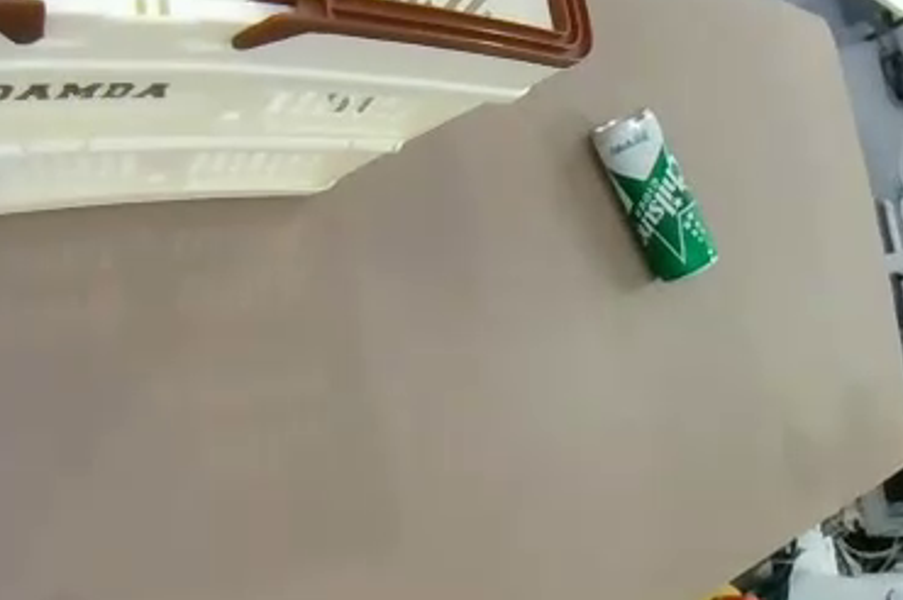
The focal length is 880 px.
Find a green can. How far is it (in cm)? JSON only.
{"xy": [657, 196], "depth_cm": 71.6}
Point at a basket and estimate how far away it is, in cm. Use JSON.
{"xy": [150, 101], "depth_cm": 28.8}
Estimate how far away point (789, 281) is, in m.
1.05
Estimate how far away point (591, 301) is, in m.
0.75
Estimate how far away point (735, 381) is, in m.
0.93
